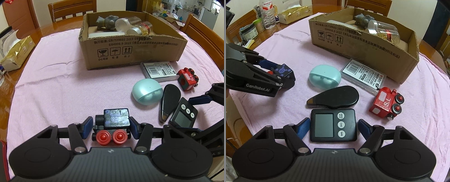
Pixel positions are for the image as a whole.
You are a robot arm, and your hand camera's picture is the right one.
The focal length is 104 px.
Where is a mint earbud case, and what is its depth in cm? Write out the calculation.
Pixel: (324, 77)
Endpoints: (310, 71), (339, 83)
Span in the image = sqrt((339 - 310)**2 + (83 - 71)**2) = 31 px
Actual span ~ 5.7 cm
Depth = focal length * actual span / span in the image = 104 * 5.7 / 31 = 19.1 cm
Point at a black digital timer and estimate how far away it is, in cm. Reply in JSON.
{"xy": [333, 125], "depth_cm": 14.8}
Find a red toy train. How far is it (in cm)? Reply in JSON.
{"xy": [387, 104], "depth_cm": 14.5}
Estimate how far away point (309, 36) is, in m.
0.28
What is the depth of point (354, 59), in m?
0.21
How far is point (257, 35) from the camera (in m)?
0.32
